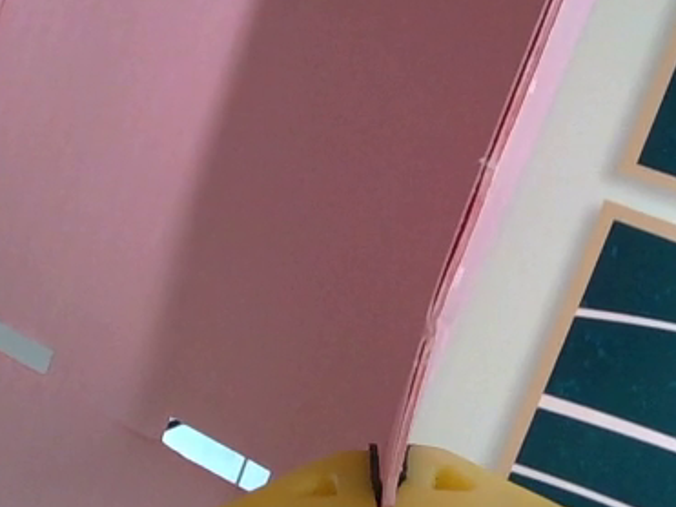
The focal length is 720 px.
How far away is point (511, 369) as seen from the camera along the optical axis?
0.54m

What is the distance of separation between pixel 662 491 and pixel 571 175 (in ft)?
0.77

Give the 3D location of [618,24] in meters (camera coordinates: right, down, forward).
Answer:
(0.206, -0.168, 0.513)

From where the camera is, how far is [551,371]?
0.53 m

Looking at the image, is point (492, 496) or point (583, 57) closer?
point (492, 496)

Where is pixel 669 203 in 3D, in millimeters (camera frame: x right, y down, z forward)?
(237, -36, 502)

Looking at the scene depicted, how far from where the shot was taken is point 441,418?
22.03 inches

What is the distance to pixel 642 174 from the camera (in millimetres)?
508

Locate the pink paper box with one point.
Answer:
[184, 108]

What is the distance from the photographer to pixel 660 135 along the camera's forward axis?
0.50m

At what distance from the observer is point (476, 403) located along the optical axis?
0.55 meters

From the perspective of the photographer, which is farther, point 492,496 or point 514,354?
point 514,354

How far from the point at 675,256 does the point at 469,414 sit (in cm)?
19.1

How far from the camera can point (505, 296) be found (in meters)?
0.54

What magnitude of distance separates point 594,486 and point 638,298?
140 mm

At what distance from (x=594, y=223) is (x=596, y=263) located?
0.096 ft

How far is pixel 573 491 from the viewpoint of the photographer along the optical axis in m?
0.53
